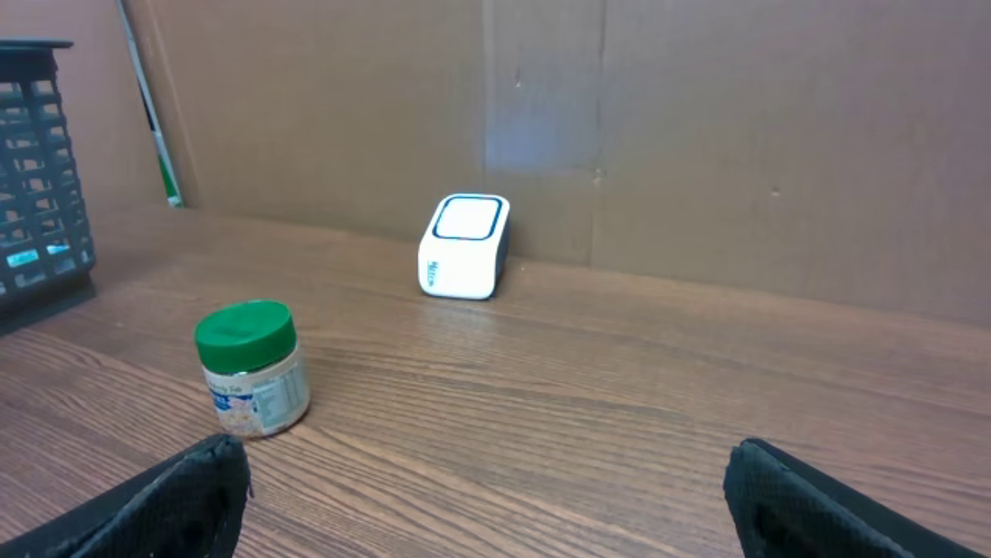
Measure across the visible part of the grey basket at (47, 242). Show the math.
True span ~ 25.7 cm
Edges: (47, 41), (47, 289)
Span in pixels = 289 - 41 = 248 px
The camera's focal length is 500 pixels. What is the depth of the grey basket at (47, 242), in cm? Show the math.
Distance = focal length * true span / span in pixels = 500 * 25.7 / 248 = 51.8 cm
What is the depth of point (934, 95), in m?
0.451
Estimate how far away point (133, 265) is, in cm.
69.7
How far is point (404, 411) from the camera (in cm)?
40.2
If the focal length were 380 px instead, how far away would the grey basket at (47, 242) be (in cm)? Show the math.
Distance = focal length * true span / span in pixels = 380 * 25.7 / 248 = 39.4 cm
